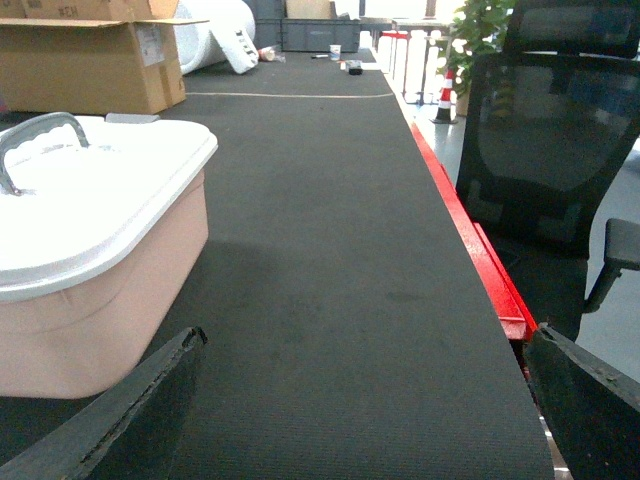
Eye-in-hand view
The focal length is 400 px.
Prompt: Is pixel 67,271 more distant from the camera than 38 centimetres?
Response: No

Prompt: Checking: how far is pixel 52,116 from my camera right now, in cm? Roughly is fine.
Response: Around 37 centimetres

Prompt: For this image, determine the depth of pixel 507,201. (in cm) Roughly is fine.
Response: Around 131 centimetres

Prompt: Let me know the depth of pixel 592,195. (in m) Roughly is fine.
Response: Around 1.16 metres

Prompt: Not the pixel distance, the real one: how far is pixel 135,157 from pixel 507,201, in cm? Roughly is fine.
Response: Around 120 centimetres

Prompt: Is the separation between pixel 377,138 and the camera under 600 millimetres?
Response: No

